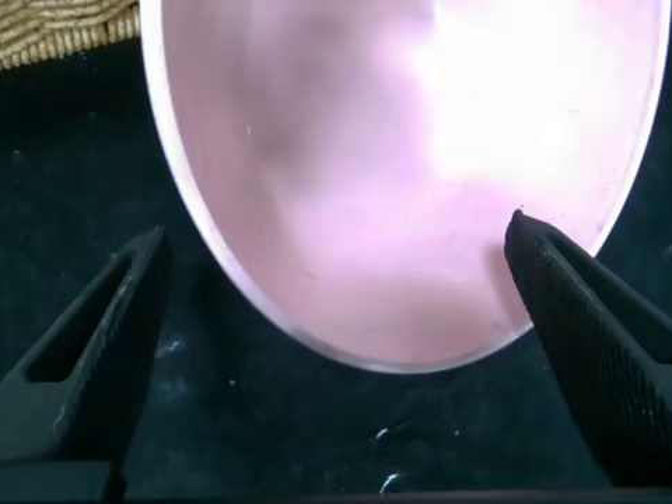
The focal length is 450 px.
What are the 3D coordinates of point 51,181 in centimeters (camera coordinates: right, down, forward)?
(-9.4, -2.3, 14.2)

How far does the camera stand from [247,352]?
0.538 feet

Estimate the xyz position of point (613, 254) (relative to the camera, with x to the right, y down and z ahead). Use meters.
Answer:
(0.128, 0.001, 0.217)

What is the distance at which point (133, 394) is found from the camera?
9.1cm

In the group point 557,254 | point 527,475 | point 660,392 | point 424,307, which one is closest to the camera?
point 660,392

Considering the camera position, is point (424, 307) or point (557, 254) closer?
point (557, 254)

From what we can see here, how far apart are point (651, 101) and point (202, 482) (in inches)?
7.58

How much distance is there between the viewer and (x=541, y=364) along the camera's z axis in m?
0.20

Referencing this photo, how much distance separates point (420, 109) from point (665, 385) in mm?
111

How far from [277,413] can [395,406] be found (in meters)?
0.05

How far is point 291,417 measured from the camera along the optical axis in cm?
17.0

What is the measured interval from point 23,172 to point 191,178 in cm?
9.8

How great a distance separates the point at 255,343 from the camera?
165 millimetres

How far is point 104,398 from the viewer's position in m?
0.08

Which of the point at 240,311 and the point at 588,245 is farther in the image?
the point at 240,311

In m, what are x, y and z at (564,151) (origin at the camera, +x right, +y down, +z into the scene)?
(0.072, -0.032, 0.148)

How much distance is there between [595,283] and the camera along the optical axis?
97 millimetres

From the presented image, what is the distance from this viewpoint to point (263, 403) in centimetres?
16.6

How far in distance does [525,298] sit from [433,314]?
0.077ft

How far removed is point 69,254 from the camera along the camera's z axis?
5.67 inches

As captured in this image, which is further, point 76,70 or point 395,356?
point 76,70

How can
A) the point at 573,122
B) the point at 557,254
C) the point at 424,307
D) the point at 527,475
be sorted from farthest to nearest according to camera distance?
the point at 527,475
the point at 573,122
the point at 424,307
the point at 557,254

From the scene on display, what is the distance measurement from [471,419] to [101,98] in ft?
0.62
